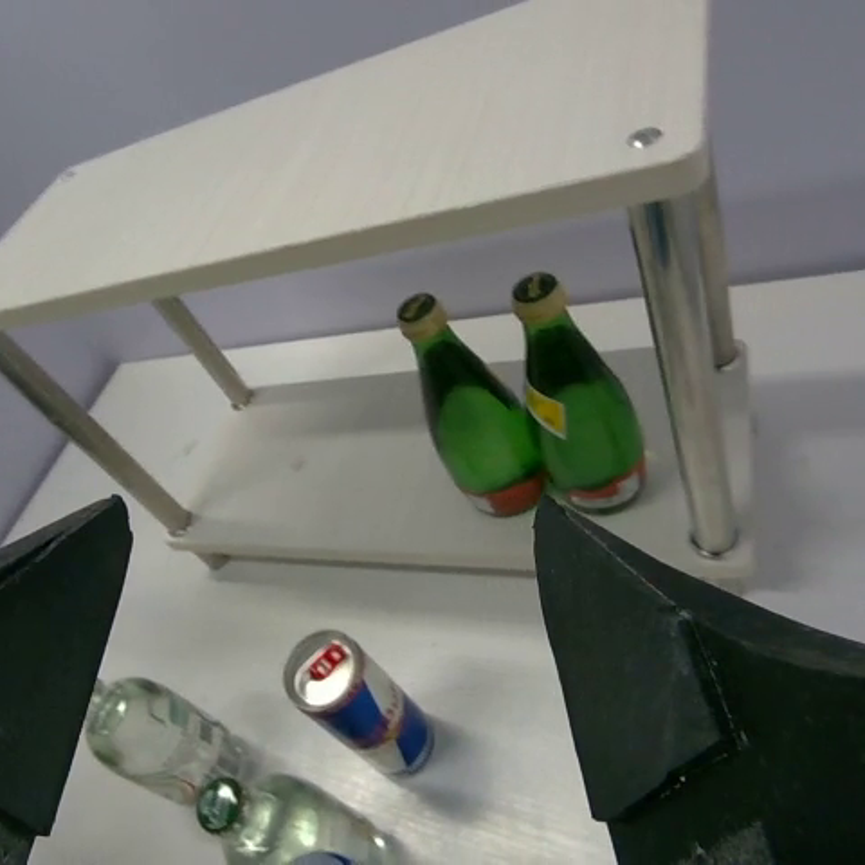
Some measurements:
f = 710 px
How far must I translate sideways so my jaws align with the can at column 357, row 703, in centimetres? Return JSON. Use signs: + is right. Answer: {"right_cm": 0.7}
Would moving the gripper 3 cm in its pointing direction leave it still before the can at column 357, row 703? Return JSON. Answer: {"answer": true}
